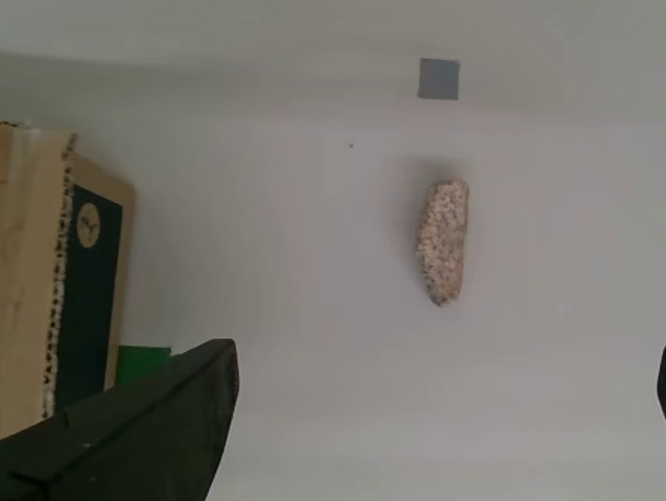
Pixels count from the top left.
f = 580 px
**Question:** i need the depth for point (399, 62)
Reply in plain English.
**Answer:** Point (399, 62) sits about 358 millimetres away.

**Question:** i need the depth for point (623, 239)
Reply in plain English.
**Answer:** Point (623, 239) sits about 339 millimetres away.

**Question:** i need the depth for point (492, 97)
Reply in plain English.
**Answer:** Point (492, 97) sits about 352 millimetres away.

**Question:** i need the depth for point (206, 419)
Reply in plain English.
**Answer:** Point (206, 419) sits about 95 millimetres away.

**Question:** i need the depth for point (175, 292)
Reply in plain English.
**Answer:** Point (175, 292) sits about 348 millimetres away.

